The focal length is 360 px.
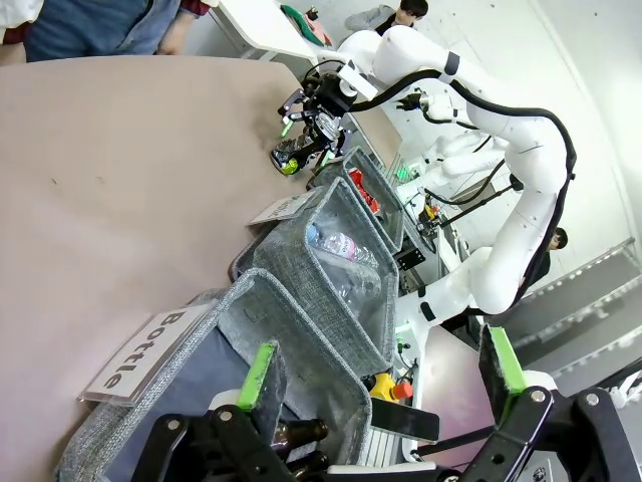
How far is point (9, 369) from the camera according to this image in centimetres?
21.1

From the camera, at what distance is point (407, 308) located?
3.132 feet

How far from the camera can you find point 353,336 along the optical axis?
44.3 centimetres
